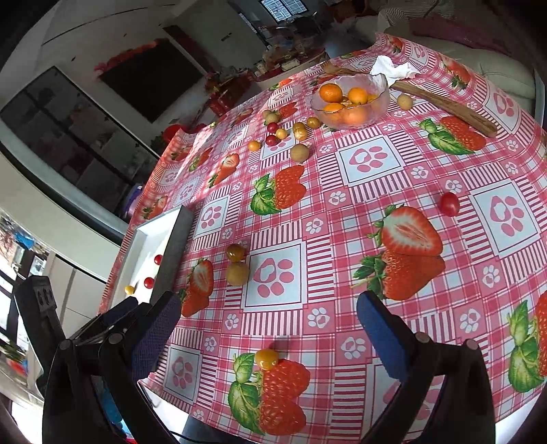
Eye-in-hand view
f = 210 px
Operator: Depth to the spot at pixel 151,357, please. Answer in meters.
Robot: ~0.068 metres
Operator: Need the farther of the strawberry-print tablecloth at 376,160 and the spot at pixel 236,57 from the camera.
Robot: the spot at pixel 236,57
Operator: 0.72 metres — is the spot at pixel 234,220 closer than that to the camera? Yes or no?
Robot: yes
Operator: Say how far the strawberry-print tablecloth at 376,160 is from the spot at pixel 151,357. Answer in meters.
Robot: ~0.264 metres
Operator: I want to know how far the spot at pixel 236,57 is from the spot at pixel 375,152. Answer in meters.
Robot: ~4.766 metres
